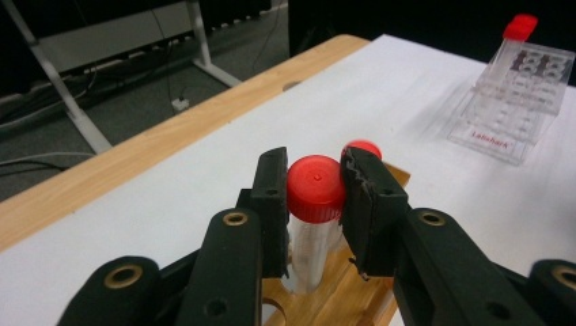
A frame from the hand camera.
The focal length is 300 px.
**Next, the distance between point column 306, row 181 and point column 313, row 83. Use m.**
0.400 m.

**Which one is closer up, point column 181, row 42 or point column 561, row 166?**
Point column 561, row 166.

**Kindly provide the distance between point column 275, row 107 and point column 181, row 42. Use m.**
2.013 m.

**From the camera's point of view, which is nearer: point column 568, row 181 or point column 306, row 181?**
Point column 306, row 181.

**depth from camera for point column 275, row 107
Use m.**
0.417 m.

